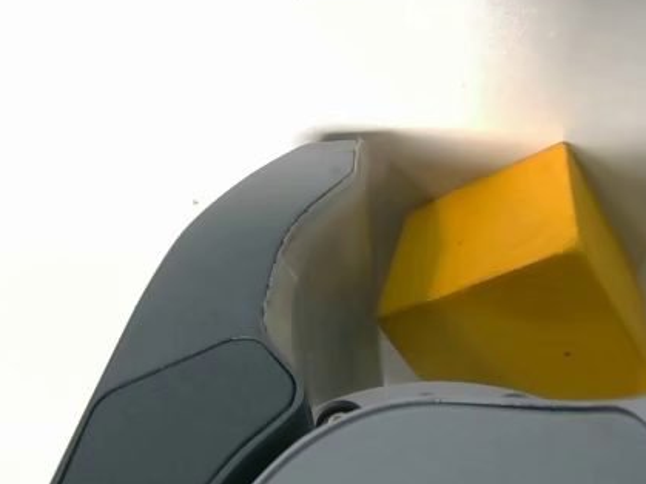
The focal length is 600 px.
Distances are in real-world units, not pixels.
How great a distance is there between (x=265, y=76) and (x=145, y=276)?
0.076 metres

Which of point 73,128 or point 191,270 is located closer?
point 191,270

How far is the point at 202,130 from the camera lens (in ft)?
0.480

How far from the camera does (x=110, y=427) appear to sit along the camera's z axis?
7.3cm

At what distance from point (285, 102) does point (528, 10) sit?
0.056 m

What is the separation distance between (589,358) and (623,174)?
40mm

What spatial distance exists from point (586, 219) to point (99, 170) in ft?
0.397

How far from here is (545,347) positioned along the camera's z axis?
0.113 metres

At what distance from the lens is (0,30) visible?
0.480 ft

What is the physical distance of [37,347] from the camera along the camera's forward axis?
0.697 feet

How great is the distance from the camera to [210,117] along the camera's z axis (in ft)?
0.471

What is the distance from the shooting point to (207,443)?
0.069 m

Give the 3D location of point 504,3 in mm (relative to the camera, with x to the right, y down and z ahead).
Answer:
(35, -46, 111)

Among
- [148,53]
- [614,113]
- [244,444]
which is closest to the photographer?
[244,444]

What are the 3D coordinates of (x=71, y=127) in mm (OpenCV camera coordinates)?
(-64, -30, 156)

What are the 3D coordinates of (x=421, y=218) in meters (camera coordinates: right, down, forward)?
(0.023, -0.006, 0.138)

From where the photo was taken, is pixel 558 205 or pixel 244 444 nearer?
pixel 244 444

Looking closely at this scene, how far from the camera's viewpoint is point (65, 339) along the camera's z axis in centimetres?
20.6

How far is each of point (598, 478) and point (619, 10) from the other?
88 mm

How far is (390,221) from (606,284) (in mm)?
54

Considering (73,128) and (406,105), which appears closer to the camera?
(406,105)

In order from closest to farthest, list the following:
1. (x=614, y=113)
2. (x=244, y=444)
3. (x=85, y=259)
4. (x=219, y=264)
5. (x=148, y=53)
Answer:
(x=244, y=444) < (x=219, y=264) < (x=614, y=113) < (x=148, y=53) < (x=85, y=259)

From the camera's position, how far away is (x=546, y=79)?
117 mm
